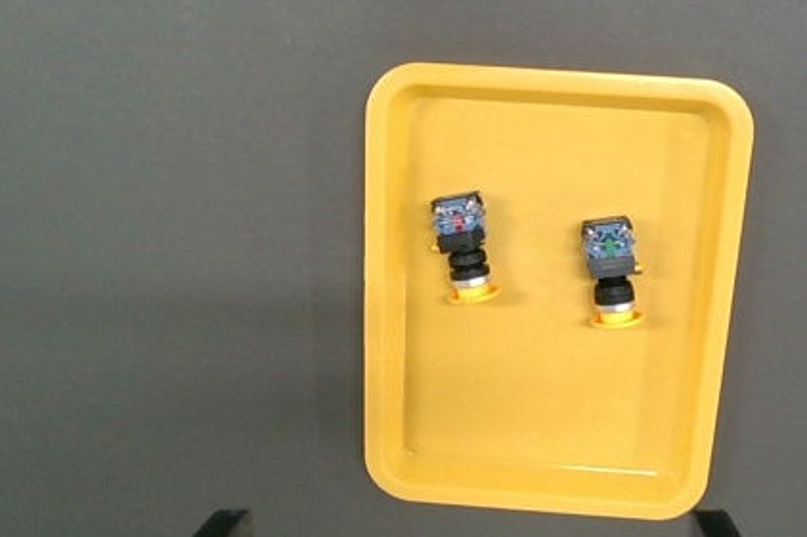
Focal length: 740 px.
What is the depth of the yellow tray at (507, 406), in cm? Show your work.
Actual size: about 33.7 cm
Opposite edges: (534, 509), (563, 70)
Apparent size = sqrt((563 - 534)^2 + (509 - 70)^2) = 440 px
Depth = focal length * actual size / apparent size = 740 * 33.7 / 440 = 56.7 cm
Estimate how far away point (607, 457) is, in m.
0.597
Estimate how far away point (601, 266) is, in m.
0.525
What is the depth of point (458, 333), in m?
0.577
